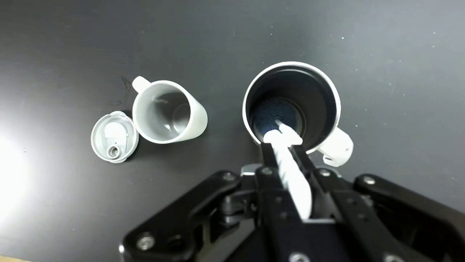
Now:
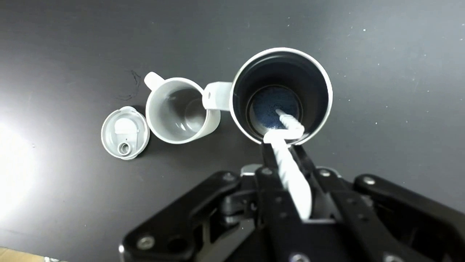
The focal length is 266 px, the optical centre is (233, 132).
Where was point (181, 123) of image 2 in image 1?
[169, 125]
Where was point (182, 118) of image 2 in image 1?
[170, 120]
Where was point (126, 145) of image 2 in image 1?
[115, 149]
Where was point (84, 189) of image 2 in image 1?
[73, 193]
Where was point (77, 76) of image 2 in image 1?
[69, 82]
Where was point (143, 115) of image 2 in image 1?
[131, 118]
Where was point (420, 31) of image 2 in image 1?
[395, 39]
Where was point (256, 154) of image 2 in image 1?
[242, 157]
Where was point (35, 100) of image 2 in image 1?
[27, 105]
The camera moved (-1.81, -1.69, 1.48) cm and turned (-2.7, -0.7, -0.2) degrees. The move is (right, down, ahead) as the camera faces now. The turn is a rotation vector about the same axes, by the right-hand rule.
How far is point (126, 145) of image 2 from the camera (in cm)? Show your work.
Same point in image 1: (115, 149)
Lens distortion: small
Corrected for the turn = (115, 149) rotated by (2.7, 0.7, 0.2) degrees = (119, 136)
Parallax in y = 136 − 145 = -9 px, too small to triangulate
Depth by eye ≈ 47.6 cm
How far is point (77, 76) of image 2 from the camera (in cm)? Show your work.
Same point in image 1: (69, 82)
Lens distortion: small
Corrected for the turn = (69, 82) rotated by (2.7, 0.7, 0.2) degrees = (72, 69)
Parallax in y = 69 − 76 = -7 px, too small to triangulate
Depth by eye ≈ 49.9 cm
